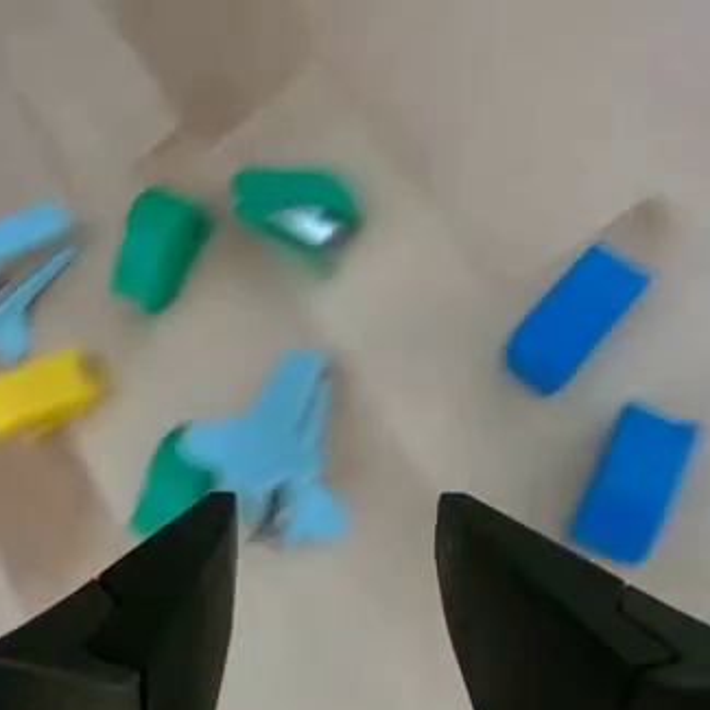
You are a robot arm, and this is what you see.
**Question:** Report the longest visible dimension of the green stapler. Reply in plain English.
**Answer:** The object referred to as the green stapler is roughly 3.7 cm long.

**Question:** How wide is the green stapler from the gripper's point of view? Reply in plain English.
**Answer:** To grasp the green stapler, the gripper must open about 2.5 cm.

**Question:** checking depth order, the green stapler or the light-blue stapler remover nearer the camera? Reply in plain English.
**Answer:** Out of the green stapler and the light-blue stapler remover, closest to the camera is the light-blue stapler remover.

